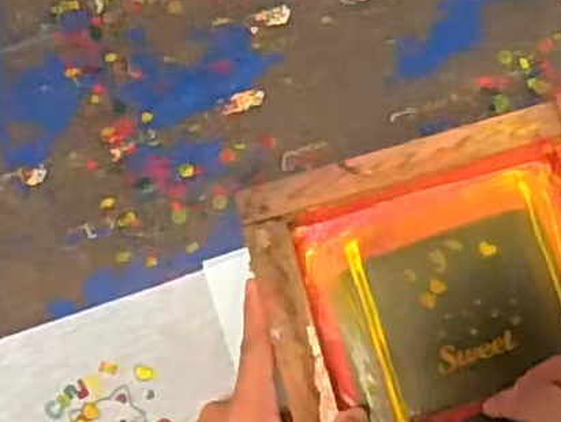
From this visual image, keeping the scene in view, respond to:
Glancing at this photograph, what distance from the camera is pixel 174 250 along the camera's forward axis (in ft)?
1.722

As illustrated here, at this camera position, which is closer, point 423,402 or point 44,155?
point 423,402

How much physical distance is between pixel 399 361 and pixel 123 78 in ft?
0.876

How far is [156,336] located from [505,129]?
0.255 m

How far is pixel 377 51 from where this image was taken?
54.1 centimetres

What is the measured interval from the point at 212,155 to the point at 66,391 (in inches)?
7.10

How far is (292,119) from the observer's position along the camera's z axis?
1.767 feet

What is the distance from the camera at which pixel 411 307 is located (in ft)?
1.642

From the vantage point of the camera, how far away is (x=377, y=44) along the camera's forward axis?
54.2 cm

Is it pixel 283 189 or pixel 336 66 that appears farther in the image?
pixel 336 66

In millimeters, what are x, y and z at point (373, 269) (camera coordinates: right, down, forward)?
(60, 38, 506)

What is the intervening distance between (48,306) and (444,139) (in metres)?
0.274

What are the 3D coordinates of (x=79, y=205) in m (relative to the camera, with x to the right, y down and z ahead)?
(-0.133, -0.003, 0.539)

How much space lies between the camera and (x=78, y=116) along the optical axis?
55.2 cm

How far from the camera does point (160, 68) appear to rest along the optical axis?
0.558 m

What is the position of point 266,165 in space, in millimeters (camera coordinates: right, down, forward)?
(-9, -30, 534)

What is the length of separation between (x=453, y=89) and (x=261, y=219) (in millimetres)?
162

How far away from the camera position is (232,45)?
555 millimetres

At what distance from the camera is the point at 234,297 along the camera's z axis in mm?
509

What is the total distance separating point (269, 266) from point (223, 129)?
0.386ft
